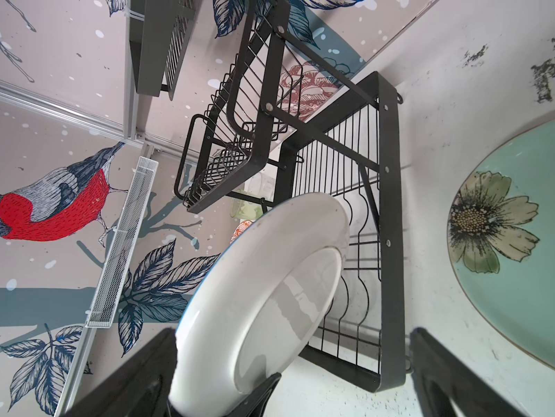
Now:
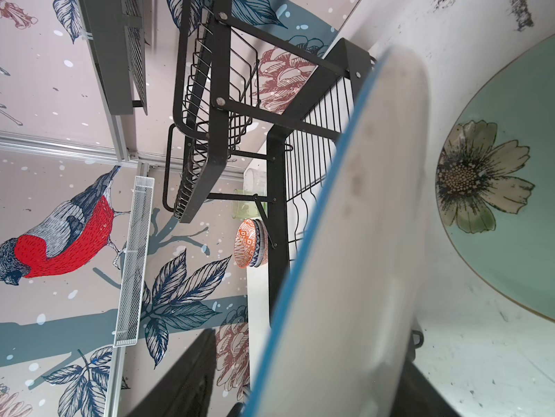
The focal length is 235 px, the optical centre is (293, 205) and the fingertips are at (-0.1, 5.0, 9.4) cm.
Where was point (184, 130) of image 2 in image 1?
[233, 126]
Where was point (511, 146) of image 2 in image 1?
[522, 200]
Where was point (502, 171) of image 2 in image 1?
[511, 221]
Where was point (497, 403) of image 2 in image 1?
out of view
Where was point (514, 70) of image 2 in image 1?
[534, 135]
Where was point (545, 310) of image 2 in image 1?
[541, 354]
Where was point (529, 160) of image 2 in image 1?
[536, 216]
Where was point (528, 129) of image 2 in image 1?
[539, 189]
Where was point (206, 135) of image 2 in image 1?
[252, 135]
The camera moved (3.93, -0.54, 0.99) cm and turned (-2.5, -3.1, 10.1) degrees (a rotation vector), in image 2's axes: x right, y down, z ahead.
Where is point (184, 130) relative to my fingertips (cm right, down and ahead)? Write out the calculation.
In image 1: (233, 126)
Lens distortion: small
Without the rotation = (233, 126) rotated by (2.5, 3.1, -10.1) degrees = (232, 126)
Parallax in x = 232 − 184 = 48 px
Pixels from centre = 232 − 293 = -61 px
Depth = (focal length × move right − pixels from centre × move ahead) ÷ parallax = (235 × 3.93 − (-61) × 0.99) ÷ 48 = (923.55 − (-60.39)) ÷ 48 = 983.94 ÷ 48 = 20.5 cm
Right of the camera ≈ -9.5 cm
Down from the camera ≈ -6.2 cm
Offset = (right, down, depth) − fingertips = (-9.5, -6.2, 20.5) − (-0.1, 5.0, 9.4) = (-9.4, -11.2, 11.1) cm
If I closed now, would that point be between the fingertips? no
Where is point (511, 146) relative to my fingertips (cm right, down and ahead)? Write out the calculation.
In image 1: (522, 200)
Lens distortion: small
Without the rotation = (522, 200) rotated by (2.5, 3.1, -10.1) degrees = (544, 145)
Parallax in x = 544 − 511 = 33 px
Pixels from centre = 544 − 293 = 251 px
Depth = (focal length × move right − pixels from centre × move ahead) ÷ parallax = (235 × 3.93 − 251 × 0.99) ÷ 33 = (923.55 − 248.49) ÷ 33 = 675.06 ÷ 33 = 20.5 cm
Right of the camera ≈ 19.2 cm
Down from the camera ≈ -4.9 cm
Offset = (right, down, depth) − fingertips = (19.2, -4.9, 20.5) − (-0.1, 5.0, 9.4) = (19.3, -9.9, 11.1) cm
If I closed now, would that point be between the fingertips? no
